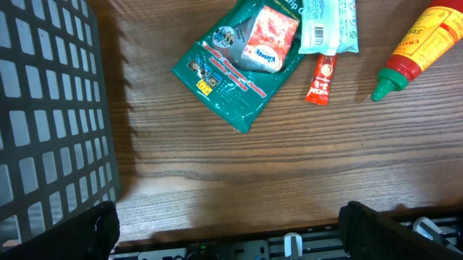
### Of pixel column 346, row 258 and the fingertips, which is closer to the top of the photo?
the fingertips

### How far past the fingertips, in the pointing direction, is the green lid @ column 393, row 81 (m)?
0.247 meters

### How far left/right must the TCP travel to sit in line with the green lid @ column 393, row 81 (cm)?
right 22.2 centimeters

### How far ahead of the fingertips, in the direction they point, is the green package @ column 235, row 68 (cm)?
26.2 centimeters

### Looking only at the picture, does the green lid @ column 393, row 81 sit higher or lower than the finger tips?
higher

